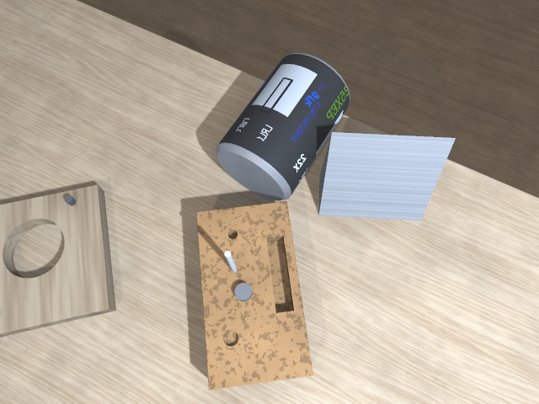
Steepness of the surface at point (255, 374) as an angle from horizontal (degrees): 0°
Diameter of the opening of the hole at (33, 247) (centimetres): 5.1 cm
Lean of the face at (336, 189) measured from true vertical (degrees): 24°
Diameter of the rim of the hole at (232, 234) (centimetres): 0.8 cm
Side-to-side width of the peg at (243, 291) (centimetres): 1.3 cm
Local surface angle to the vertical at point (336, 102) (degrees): 34°
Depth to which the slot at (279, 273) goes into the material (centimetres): 1.4 cm
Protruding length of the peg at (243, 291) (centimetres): 0.7 cm
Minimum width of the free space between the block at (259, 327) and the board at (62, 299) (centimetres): 7.8 cm
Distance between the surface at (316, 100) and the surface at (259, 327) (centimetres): 18.1 cm
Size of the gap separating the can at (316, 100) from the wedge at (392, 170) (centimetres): 0.8 cm
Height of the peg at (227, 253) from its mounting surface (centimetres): 5.2 cm
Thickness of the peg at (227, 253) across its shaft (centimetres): 0.4 cm
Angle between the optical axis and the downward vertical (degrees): 20°
